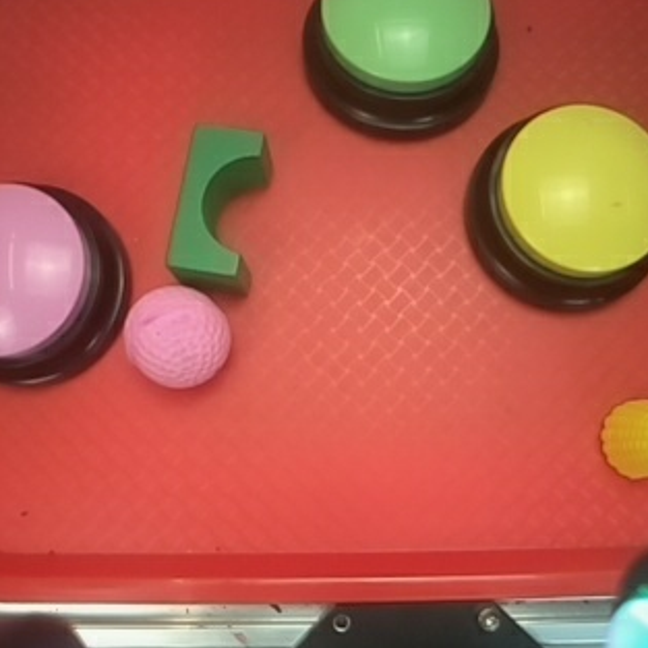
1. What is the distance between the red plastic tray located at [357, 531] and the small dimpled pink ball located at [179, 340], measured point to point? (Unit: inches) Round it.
4 inches
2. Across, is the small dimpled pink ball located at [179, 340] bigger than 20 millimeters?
yes
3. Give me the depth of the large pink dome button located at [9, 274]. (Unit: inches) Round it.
10 inches
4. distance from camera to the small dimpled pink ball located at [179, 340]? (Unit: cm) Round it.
26 centimeters
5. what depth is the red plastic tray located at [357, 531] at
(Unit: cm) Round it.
29 centimeters
